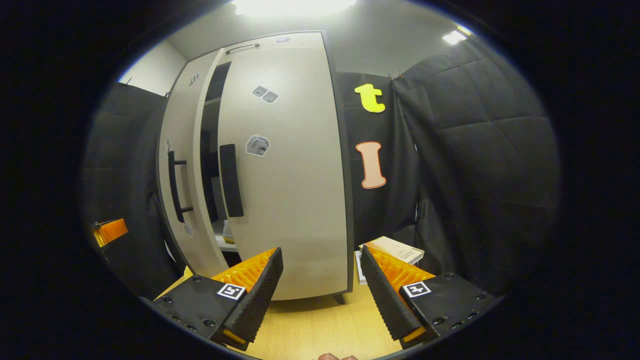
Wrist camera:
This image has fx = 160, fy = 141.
[request] Report the depth value at the surface at (275, 74). (in inches) Answer in a sentence.
[reply] I'd estimate 10.1 inches.
[request] Report the depth value at the small pale box at pixel (395, 249). (in inches) Answer in a sentence.
[reply] I'd estimate 23.7 inches.
[request] Report the depth value at the surface at (399, 131). (in inches) Answer in a sentence.
[reply] I'd estimate 36.1 inches.
[request] Report the depth value at the surface at (330, 133). (in inches) Answer in a sentence.
[reply] I'd estimate 12.1 inches.
[request] Report the depth value at the surface at (381, 267). (in inches) Answer in a sentence.
[reply] I'd estimate 3.9 inches.
[request] Report the depth value at the surface at (417, 168). (in inches) Answer in a sentence.
[reply] I'd estimate 34.4 inches.
[request] Which is at less depth: the surface at (417, 158) or the surface at (439, 211)? Tell me briefly.
[reply] Closer: the surface at (439, 211)
